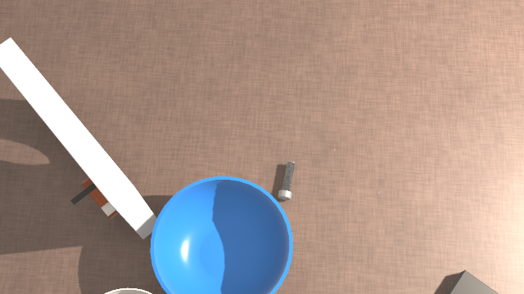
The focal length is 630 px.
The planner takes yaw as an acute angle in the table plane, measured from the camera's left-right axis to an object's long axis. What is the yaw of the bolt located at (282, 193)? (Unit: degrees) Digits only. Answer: 79
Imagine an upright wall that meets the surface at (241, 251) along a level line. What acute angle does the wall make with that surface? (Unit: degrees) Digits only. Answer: 90
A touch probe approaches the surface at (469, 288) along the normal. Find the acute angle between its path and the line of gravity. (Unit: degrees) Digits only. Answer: 0
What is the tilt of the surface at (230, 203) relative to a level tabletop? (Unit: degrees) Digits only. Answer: 49
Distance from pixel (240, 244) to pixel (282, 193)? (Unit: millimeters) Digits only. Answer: 61
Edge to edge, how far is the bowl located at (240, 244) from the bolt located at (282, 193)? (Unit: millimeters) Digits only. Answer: 23
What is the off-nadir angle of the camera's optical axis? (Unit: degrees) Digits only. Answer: 20
